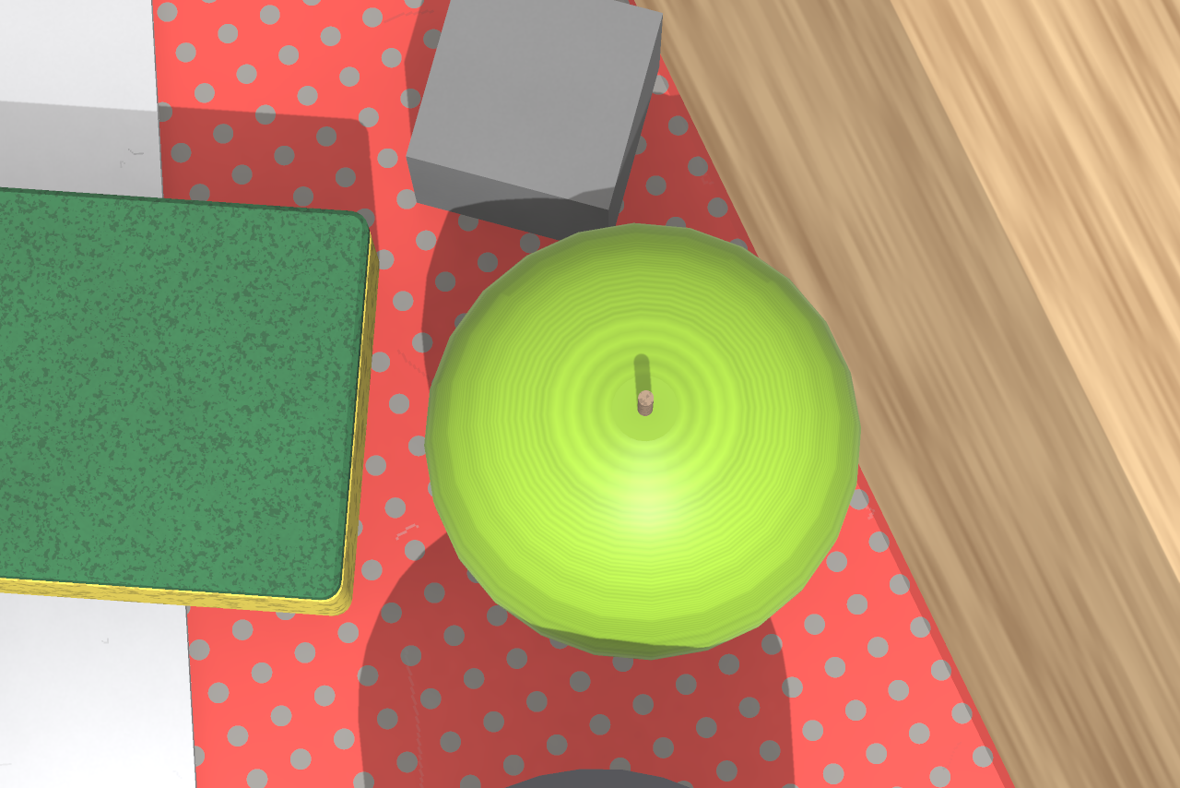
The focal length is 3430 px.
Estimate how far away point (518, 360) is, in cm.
56.2
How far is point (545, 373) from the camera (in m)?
0.559
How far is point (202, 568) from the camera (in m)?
0.584
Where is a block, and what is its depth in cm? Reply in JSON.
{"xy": [536, 112], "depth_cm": 59.6}
